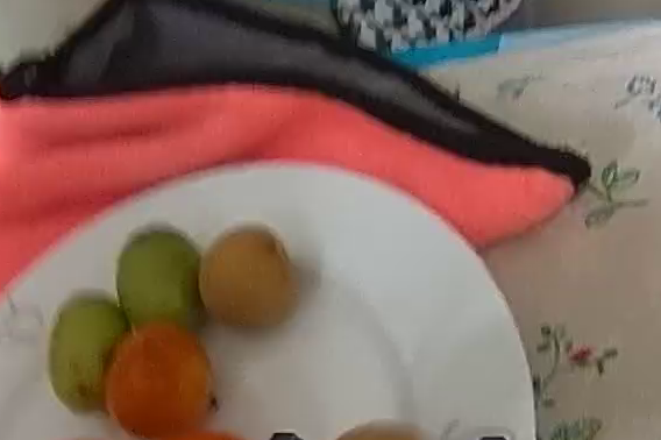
**Question:** In the real world, how wide is the brownish-green fruit at pixel (x=247, y=275) in centimeters?
**Answer:** about 2.8 centimeters

**Question:** What's the depth to the orange at pixel (x=162, y=370) in centimeters?
**Answer:** about 21.8 centimeters

**Question:** I'd like to know the distance between the small green fruit at pixel (x=156, y=275) and the white plate at pixel (x=402, y=328). [centimeters]
**Answer:** about 7.3 centimeters

